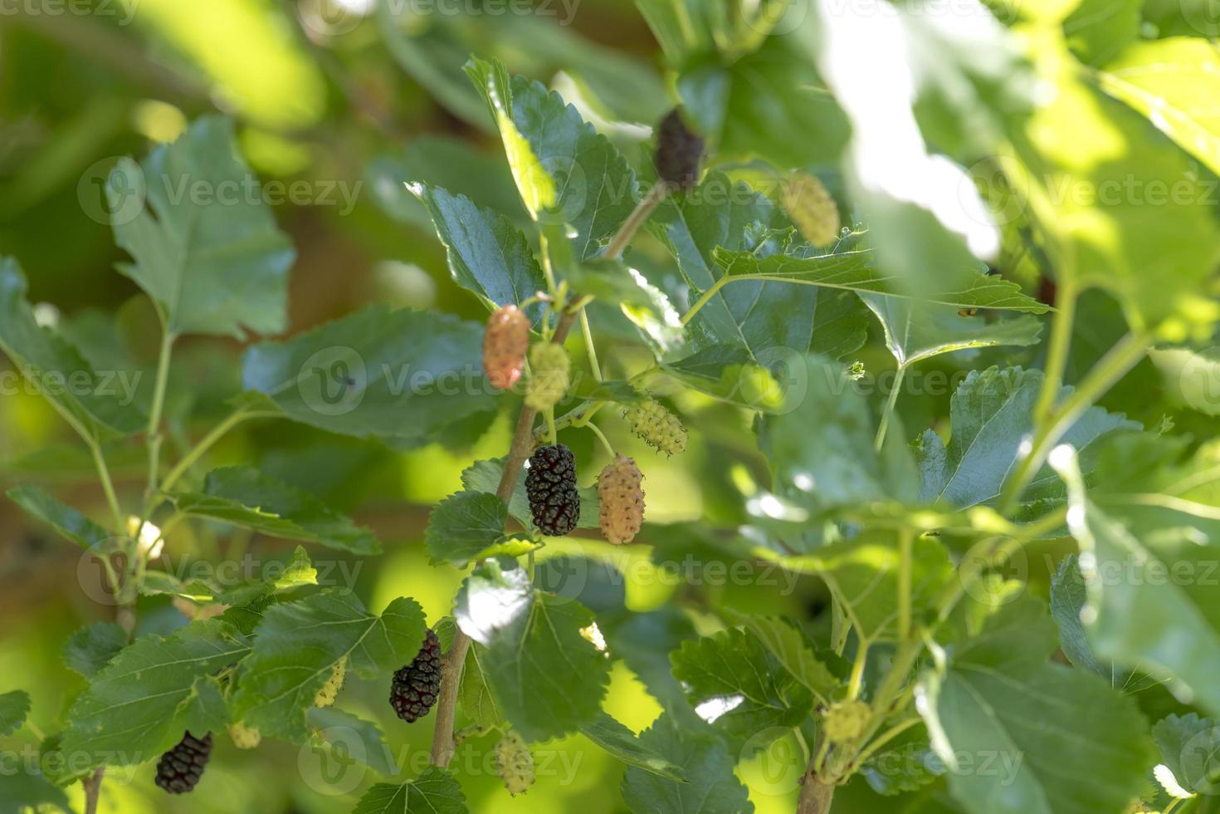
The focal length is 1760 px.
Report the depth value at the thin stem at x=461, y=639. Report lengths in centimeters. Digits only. 44.3
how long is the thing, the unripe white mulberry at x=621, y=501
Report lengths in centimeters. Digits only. 2.2
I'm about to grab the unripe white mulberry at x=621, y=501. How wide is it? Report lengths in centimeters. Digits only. 1.1
